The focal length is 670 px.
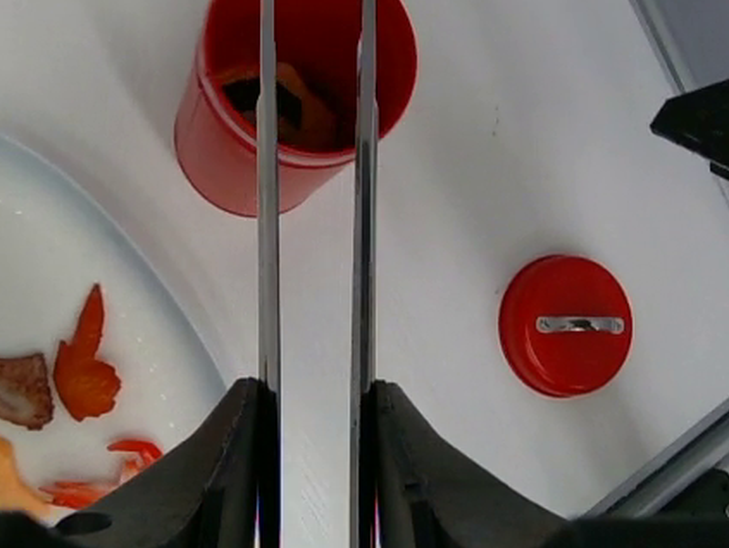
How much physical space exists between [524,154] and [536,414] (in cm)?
20.1

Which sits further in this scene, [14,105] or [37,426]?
[14,105]

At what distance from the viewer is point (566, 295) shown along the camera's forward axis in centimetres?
50.4

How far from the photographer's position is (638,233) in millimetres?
564

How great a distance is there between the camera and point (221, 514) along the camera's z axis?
0.075 metres

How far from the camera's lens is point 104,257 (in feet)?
1.331

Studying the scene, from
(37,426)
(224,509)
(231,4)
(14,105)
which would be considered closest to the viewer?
(224,509)

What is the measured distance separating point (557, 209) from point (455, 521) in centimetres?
49.4

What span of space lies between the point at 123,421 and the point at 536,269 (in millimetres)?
312

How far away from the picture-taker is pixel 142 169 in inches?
17.04

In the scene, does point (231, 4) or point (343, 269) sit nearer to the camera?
point (231, 4)

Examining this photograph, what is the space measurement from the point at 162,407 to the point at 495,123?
323mm

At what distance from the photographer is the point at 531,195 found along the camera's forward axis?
0.533m

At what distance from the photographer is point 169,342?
0.414m

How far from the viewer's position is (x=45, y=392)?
38.7cm

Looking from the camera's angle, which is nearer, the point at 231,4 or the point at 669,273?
the point at 231,4

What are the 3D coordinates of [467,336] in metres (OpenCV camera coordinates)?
(0.076, 0.047, 0.501)

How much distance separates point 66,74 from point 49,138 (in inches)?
1.70

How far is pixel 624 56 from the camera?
57.7 centimetres

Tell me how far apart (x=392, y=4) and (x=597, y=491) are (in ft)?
1.299

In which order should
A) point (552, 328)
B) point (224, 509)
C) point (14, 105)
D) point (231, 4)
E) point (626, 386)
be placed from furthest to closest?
point (626, 386) → point (552, 328) → point (14, 105) → point (231, 4) → point (224, 509)

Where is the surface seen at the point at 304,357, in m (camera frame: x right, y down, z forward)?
(-0.041, 0.057, 0.457)

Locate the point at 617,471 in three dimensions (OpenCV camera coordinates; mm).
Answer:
(201, 157, 535)
